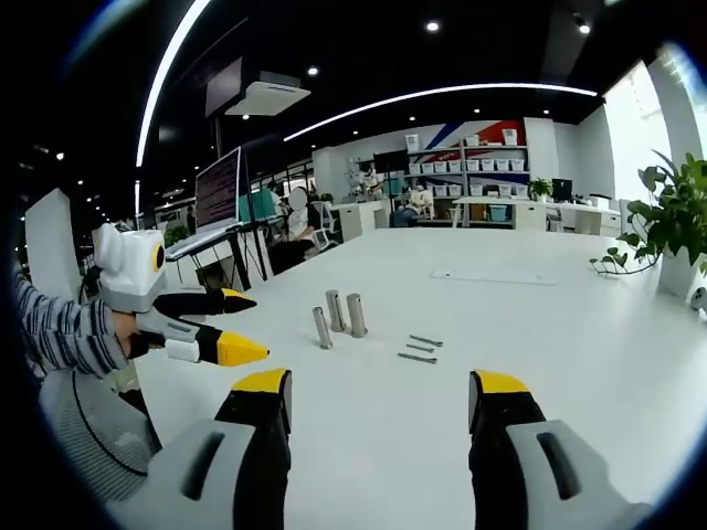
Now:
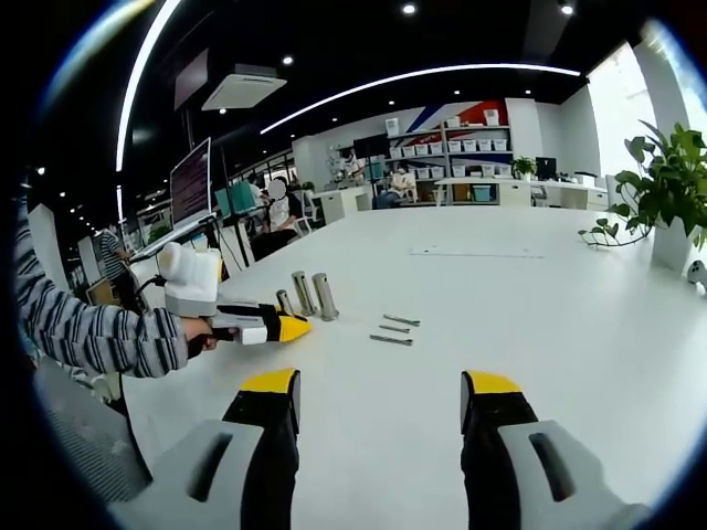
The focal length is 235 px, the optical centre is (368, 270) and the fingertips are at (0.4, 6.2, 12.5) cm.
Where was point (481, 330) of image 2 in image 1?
[497, 352]
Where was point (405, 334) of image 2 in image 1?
[430, 353]
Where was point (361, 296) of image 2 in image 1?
[388, 316]
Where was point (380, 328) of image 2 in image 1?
[407, 346]
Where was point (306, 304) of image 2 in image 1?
[337, 320]
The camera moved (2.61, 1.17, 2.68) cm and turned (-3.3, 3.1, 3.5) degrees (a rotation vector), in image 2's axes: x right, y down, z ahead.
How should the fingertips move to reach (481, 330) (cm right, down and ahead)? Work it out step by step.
In image 1: (497, 352)
Lens distortion: too large to triangulate
Estimated depth ≈ 24.2 cm
Right of the camera ≈ 13.0 cm
Down from the camera ≈ 7.0 cm
Offset = (right, down, depth) - fingertips = (13.0, 7.0, 24.2) - (0.4, 6.2, 12.5) = (12.6, 0.8, 11.7) cm
Between the fingers? no
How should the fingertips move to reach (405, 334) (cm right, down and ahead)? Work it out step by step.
In image 1: (430, 353)
Lens distortion: too large to triangulate
Estimated depth ≈ 26.4 cm
Right of the camera ≈ 4.4 cm
Down from the camera ≈ 7.5 cm
Offset = (right, down, depth) - fingertips = (4.4, 7.5, 26.4) - (0.4, 6.2, 12.5) = (4.0, 1.3, 13.9) cm
Between the fingers? no
